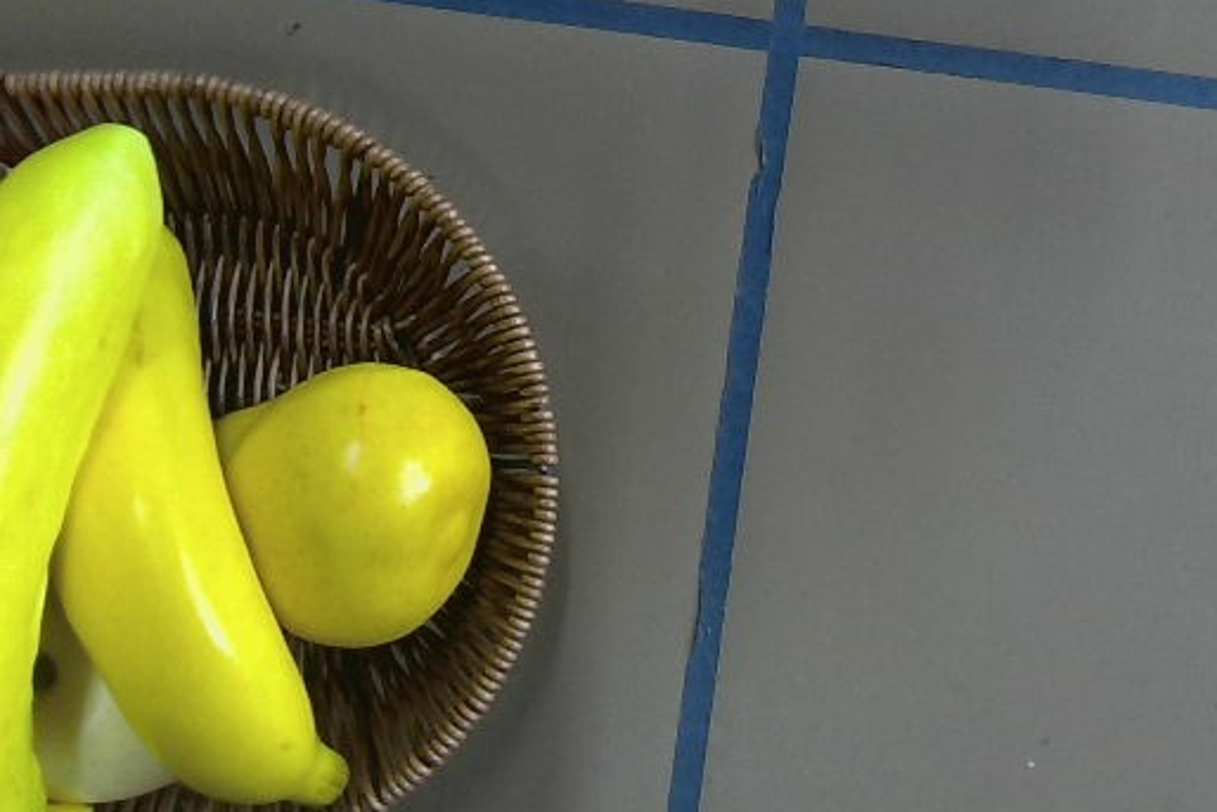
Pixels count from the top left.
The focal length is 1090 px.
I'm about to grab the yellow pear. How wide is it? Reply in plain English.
The yellow pear is approximately 64 millimetres in width.
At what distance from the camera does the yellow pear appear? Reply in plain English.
The scene depth at the yellow pear is 277 millimetres.
